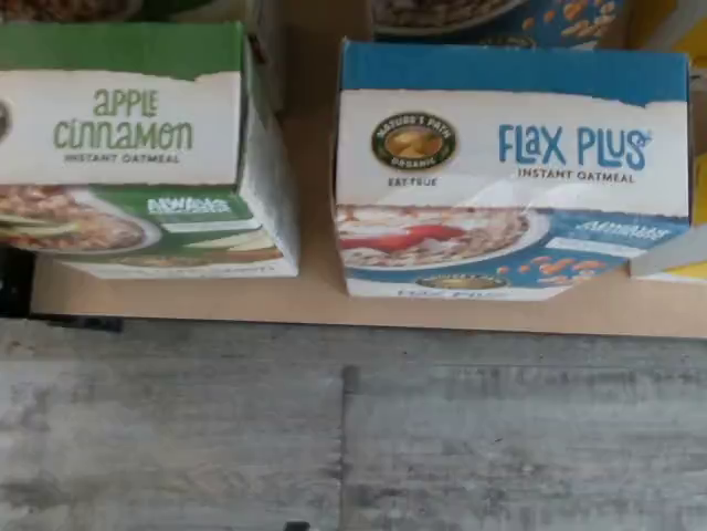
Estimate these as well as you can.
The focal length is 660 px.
Given the surface at x=640, y=22 and the surface at x=495, y=441, return the one closer to the camera.
=> The surface at x=640, y=22, by the look of it.
Given the surface at x=264, y=134 and the surface at x=55, y=297, return the one closer to the camera.
=> The surface at x=264, y=134, by the look of it.
Given the surface at x=397, y=212 and the surface at x=175, y=499, return the one closer to the camera.
=> The surface at x=397, y=212, by the look of it.
From where this photo was taken, how far away is the surface at x=556, y=66, in cm?
=> It's about 23 cm away.
Let me check the distance from the surface at x=55, y=297 to the surface at x=264, y=134. In cm, please.
=> roughly 24 cm
Calculate the distance from the surface at x=495, y=441 to the surface at x=640, y=22. In cm, please.
=> The distance is about 30 cm.
